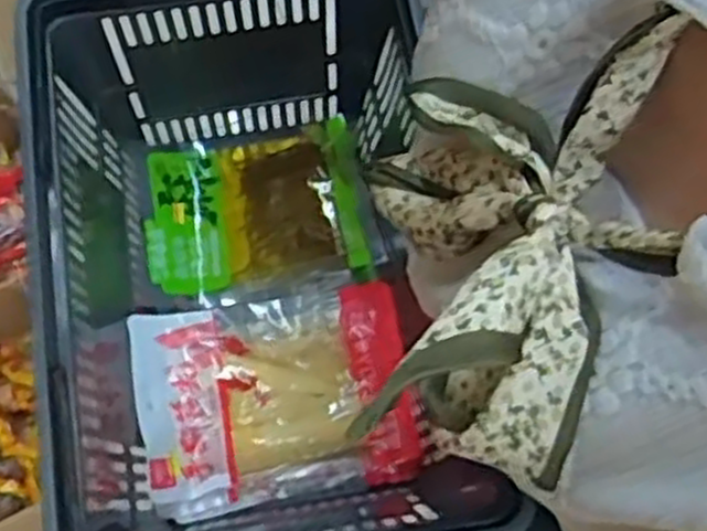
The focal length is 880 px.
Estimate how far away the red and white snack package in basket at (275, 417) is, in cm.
80.9
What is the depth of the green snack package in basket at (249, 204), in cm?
87.1
